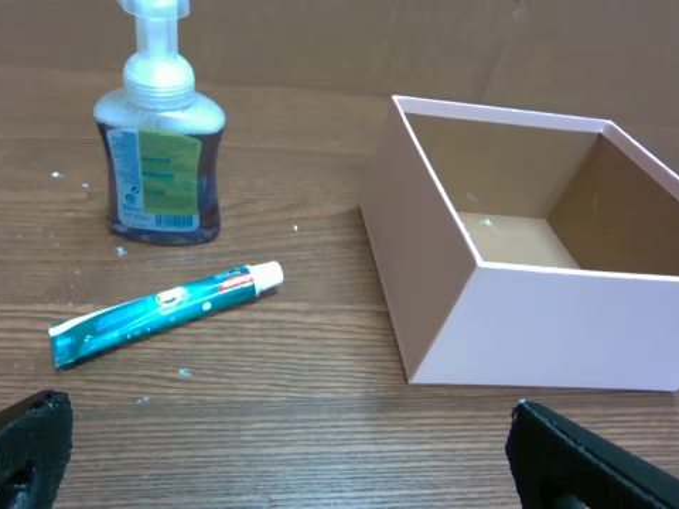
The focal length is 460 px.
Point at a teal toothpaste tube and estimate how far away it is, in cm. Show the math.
Location: (105, 330)
Opposite edges: (53, 349), (279, 267)
Apparent size = √((279 - 53)² + (349 - 267)²) = 240 px
Real size ≈ 14.5 cm
Depth = focal length × real size / apparent size = 460 × 14.5 / 240 = 27.8 cm
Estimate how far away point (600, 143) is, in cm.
37.2
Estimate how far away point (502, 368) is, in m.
0.271
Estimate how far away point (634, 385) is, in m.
0.293
